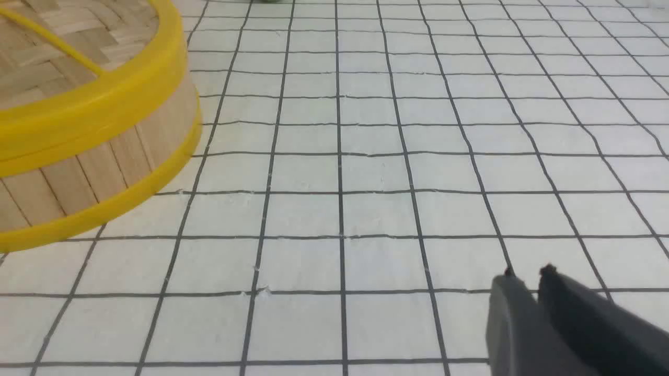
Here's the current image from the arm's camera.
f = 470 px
Looking through the camera, the surface at (94, 72) is about 0.26 m away.
The z-distance from the camera to the surface at (226, 177) is 0.32 m.
The range from the camera to the surface at (235, 50) is 0.45 m.
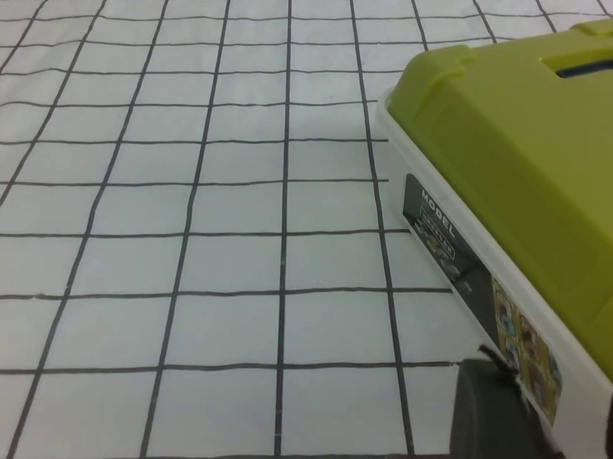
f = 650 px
Looking through the camera, the surface at (425, 306) is about 0.29 m away.
The z-distance from the camera to the surface at (446, 122) is 0.23 m.
The range from the camera to the surface at (92, 453) is 0.24 m.
